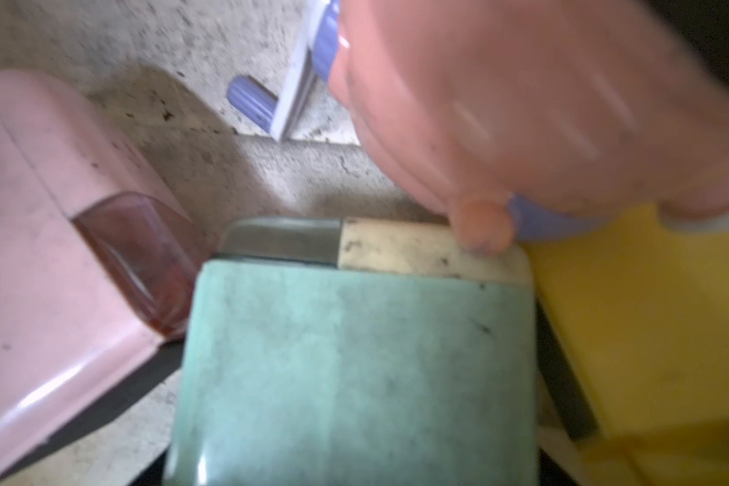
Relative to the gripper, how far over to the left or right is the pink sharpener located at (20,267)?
left: 79 millimetres
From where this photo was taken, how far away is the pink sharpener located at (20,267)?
72 millimetres
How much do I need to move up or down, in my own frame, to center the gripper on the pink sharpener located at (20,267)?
up: 53 millimetres
